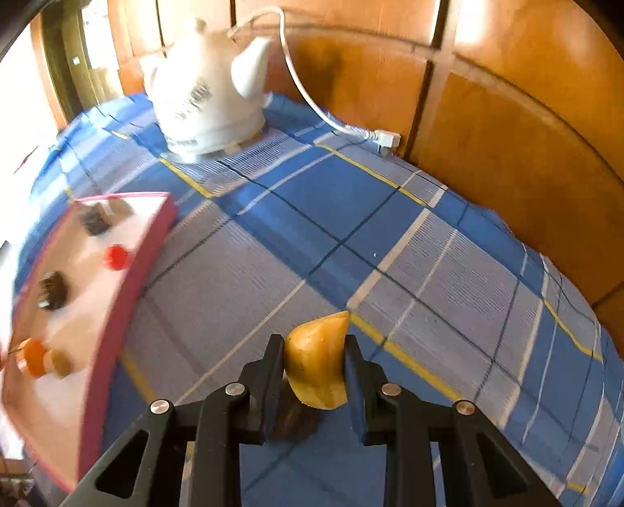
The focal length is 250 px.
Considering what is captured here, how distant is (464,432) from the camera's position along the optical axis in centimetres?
4.9

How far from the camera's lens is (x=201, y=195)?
0.25 m

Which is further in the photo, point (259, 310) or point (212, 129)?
point (212, 129)

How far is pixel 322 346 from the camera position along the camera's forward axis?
10.1 centimetres

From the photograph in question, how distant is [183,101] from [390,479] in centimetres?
34.5

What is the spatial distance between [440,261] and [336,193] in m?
0.12

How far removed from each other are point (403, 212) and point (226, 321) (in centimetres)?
19.8

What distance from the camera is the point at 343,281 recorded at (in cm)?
20.1

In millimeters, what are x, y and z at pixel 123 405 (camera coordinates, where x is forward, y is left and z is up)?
(125, 147, -112)

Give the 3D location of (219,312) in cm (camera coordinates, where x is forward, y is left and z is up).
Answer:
(17.9, 7.1, -4.4)

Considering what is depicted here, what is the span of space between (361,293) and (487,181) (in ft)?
0.77

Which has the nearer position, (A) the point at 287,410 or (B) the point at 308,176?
(A) the point at 287,410

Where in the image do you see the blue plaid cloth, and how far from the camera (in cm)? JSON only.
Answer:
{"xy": [358, 218], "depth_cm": 24.0}

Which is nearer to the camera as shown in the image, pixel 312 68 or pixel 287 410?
pixel 287 410

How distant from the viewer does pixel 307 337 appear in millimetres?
104

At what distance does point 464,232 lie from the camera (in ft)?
0.79

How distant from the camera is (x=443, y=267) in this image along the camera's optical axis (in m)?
0.21

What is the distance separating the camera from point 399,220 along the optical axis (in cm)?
24.2
